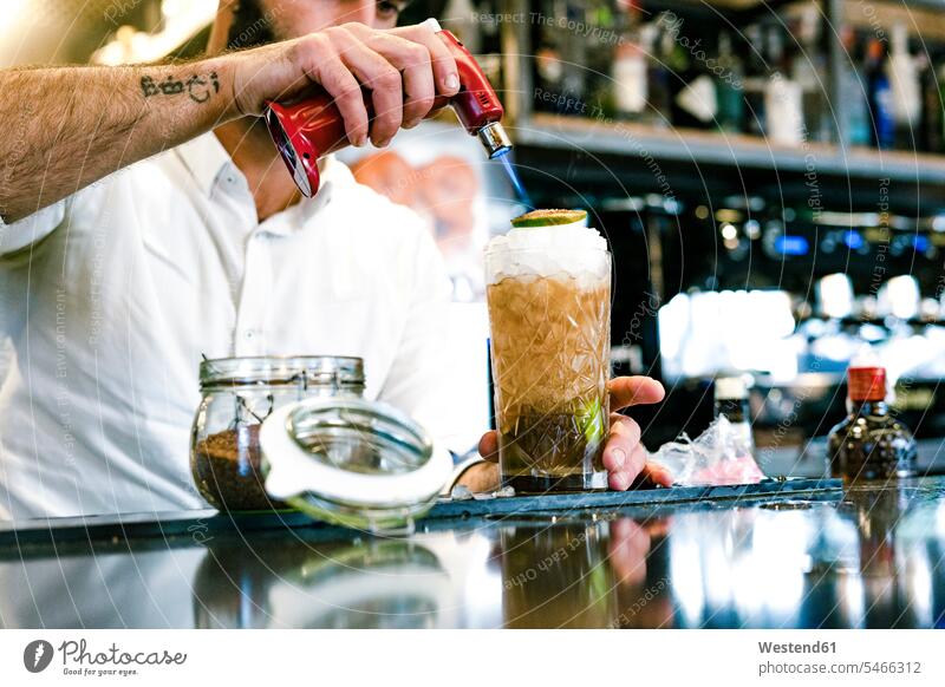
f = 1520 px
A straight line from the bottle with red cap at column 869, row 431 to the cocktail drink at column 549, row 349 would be 343 millimeters long.
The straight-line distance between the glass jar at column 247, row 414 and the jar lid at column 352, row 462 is 117 millimeters.
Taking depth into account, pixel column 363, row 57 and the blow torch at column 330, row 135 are 59 millimeters apart.
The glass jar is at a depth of 944 millimeters.
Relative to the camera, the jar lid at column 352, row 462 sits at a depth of 855 millimeters.
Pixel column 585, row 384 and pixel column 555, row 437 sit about 40 millimeters from each other.
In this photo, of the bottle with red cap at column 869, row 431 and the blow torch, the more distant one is the bottle with red cap.
